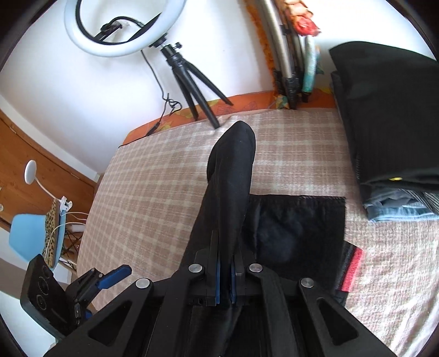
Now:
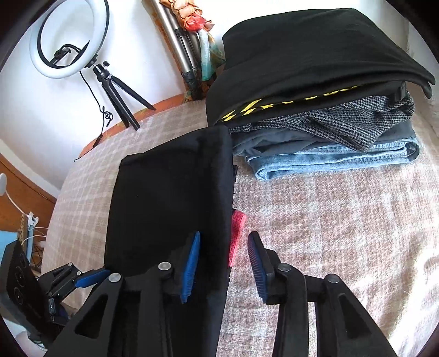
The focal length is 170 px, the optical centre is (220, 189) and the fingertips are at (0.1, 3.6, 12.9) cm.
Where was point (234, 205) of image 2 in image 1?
[350, 242]
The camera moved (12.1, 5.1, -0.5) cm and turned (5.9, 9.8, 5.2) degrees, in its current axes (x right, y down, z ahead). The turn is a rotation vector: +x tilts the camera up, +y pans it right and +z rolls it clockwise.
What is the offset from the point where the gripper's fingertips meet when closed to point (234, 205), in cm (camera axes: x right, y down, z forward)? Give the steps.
Match in image 1: (350, 242)
Lens distortion: too large to triangulate
Estimated depth ~ 17.6 cm
Right of the camera = (x - centre x) * depth / focal length = (234 - 220) * 17.6 / 170 = 1.4 cm
Down from the camera = (y - centre y) * depth / focal length = (205 - 189) * 17.6 / 170 = 1.7 cm
Offset = (right, down, depth) - fingertips = (1.4, 1.7, 17.6) - (0.1, 3.6, 12.9) = (1.3, -1.9, 4.7) cm
Between the fingers? no
